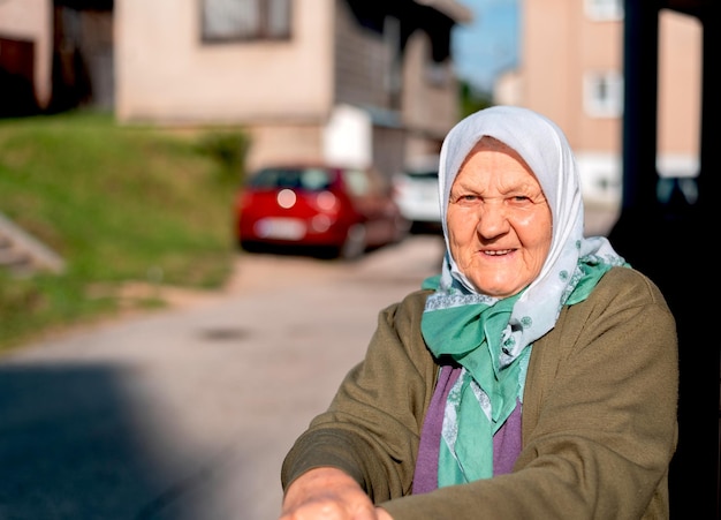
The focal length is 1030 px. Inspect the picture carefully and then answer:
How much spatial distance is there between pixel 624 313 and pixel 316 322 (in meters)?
8.63

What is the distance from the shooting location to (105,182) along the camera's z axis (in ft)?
58.7

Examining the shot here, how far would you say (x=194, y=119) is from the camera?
2314cm

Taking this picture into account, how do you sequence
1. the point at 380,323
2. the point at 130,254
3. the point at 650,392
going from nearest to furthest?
the point at 650,392
the point at 380,323
the point at 130,254

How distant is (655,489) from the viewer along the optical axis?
1971 mm

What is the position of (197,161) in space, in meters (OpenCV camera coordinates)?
(-3.31, -1.99, 20.89)

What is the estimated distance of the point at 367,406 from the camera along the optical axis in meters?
2.12

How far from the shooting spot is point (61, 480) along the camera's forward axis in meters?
5.31

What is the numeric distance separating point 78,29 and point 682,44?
2427cm

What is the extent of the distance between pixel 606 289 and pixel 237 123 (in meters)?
21.0

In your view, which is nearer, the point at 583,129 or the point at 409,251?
the point at 409,251

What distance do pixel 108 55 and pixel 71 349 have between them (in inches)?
128

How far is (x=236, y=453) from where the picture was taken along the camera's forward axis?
5.84m

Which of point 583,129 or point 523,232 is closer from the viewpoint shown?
point 523,232

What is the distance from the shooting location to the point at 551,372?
1990 millimetres

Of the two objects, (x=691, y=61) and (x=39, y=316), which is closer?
(x=39, y=316)

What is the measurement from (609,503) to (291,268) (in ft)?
44.9

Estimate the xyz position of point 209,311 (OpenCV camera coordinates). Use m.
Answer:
(-1.65, 0.57, 11.21)

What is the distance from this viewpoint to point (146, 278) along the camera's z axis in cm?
1320

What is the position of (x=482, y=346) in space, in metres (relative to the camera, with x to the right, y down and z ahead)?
(0.25, 0.17, 2.08)

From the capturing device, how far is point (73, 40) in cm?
354

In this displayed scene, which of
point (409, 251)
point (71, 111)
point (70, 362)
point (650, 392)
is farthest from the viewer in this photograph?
point (409, 251)

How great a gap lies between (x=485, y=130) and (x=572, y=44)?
26.6m
